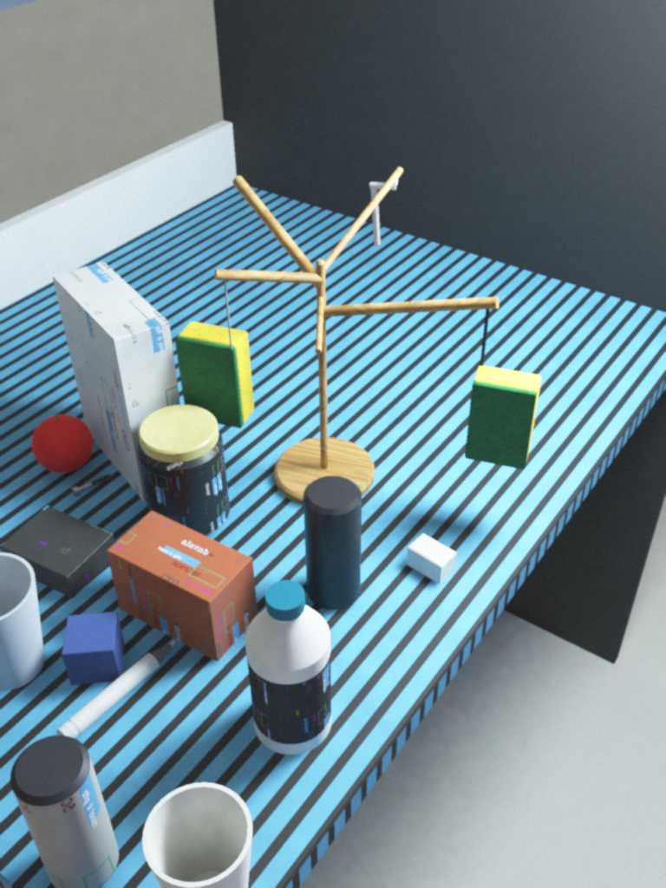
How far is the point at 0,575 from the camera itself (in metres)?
0.839

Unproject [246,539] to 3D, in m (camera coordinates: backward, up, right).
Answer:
(-0.983, -0.101, -0.091)

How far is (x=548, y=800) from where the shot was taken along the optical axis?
1558 millimetres

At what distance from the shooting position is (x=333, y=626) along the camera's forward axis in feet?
2.925

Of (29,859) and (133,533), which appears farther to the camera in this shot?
(133,533)

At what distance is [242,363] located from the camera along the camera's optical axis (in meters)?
0.945

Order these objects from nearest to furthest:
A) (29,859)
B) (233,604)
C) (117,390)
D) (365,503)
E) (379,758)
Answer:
(29,859)
(379,758)
(233,604)
(117,390)
(365,503)

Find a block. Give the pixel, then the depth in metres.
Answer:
[93,648], 0.819 metres

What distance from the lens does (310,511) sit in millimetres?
832

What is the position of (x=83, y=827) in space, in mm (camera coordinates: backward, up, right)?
(-645, -265, -172)

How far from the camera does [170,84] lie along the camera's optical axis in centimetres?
436.4

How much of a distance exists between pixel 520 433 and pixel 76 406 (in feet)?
1.875

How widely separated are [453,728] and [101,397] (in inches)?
38.57

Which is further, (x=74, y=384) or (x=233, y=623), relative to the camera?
(x=74, y=384)

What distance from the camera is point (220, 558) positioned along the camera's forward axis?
84.9 cm

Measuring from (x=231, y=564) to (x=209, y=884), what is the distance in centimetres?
30.0

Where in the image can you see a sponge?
(216,372)

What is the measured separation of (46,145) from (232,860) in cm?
363.6

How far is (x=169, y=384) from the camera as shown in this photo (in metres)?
0.962
